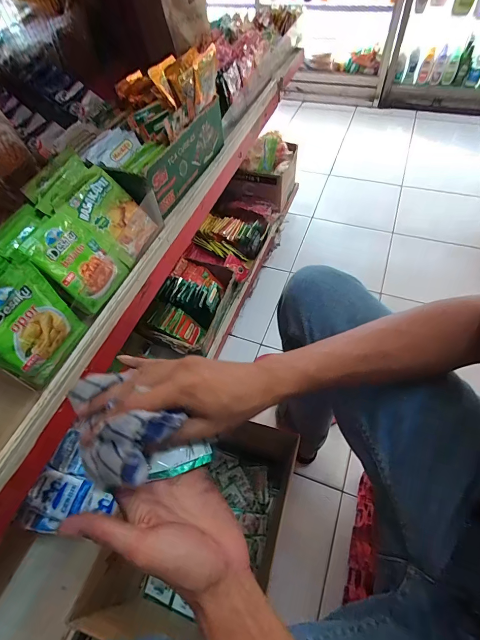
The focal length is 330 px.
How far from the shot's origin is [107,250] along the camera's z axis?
45.3 centimetres

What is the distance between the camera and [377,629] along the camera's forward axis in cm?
33.7

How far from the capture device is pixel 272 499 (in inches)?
27.21

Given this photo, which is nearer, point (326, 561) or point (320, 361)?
point (320, 361)

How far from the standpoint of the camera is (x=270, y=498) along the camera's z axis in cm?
69.2

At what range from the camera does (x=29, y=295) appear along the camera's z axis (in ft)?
1.141

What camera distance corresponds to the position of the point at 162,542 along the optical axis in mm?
233

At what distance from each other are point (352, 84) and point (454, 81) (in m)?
0.469

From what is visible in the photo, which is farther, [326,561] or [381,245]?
[381,245]

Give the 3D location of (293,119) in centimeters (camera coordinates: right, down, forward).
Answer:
(30.6, -114.3, 185.9)

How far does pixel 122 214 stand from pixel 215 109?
268 mm

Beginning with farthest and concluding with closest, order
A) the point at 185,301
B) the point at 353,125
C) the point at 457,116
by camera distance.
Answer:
the point at 353,125 > the point at 457,116 > the point at 185,301

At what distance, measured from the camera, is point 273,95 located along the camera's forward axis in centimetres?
78.5

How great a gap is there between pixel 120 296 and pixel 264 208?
78.0cm

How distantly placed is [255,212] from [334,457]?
0.780 metres

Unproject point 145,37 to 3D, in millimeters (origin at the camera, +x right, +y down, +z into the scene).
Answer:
(-254, -760, 879)

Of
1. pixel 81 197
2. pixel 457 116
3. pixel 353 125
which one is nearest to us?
pixel 81 197

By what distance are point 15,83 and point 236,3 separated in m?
1.661

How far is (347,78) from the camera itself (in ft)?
5.201

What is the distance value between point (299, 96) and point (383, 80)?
1.340 ft

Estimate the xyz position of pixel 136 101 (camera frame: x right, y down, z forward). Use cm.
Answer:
(-17.7, -37.6, 56.3)

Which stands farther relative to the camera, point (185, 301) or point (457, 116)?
point (457, 116)

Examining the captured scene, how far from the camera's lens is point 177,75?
1.704 ft
